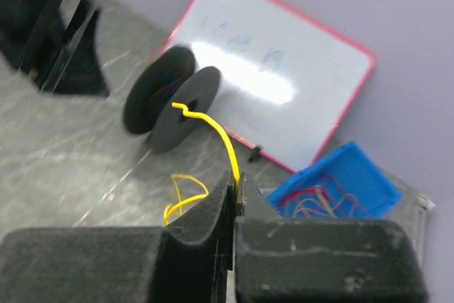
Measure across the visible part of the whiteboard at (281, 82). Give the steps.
True size ≈ 41.8 cm
Endpoints: (179, 21), (341, 118)
Size in pixels = √((341 - 179)² + (118 - 21)²) = 189 px
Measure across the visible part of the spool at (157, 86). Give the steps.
True size ≈ 17.6 cm
Endpoints: (127, 129), (185, 48)
Size in pixels = √((185 - 127)² + (129 - 48)²) = 100 px
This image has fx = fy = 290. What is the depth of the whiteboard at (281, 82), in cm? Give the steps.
Distance = focal length · true size / size in pixels = 290 · 41.8 / 189 = 64.1 cm
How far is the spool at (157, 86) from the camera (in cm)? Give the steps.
Distance = focal length · true size / size in pixels = 290 · 17.6 / 100 = 51.0 cm
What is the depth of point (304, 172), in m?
0.526
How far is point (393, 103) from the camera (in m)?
0.642
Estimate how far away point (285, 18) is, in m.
0.614
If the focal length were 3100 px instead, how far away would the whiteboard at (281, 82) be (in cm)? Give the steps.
Distance = focal length · true size / size in pixels = 3100 · 41.8 / 189 = 685.6 cm
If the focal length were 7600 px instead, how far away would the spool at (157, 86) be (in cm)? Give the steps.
Distance = focal length · true size / size in pixels = 7600 · 17.6 / 100 = 1337.6 cm
